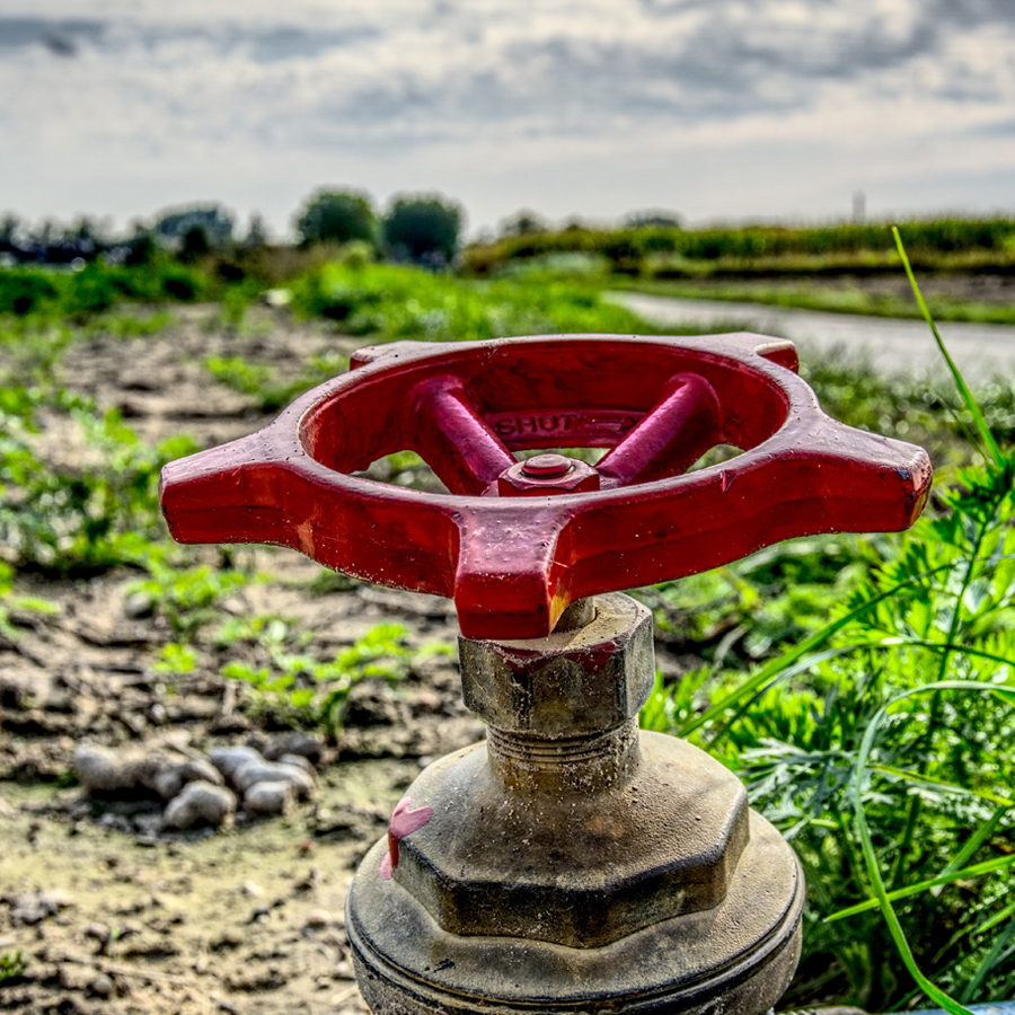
**What is the length of the red valve handwheel at its widest or tallest, whichever is longer?**
approximately 12.6 centimetres

**how long the hexagonal nut @ [565, 673] in real life**
approximately 3.3 centimetres

**closer to camera: the small stone @ [274, 776] or the red valve handwheel?**
the red valve handwheel

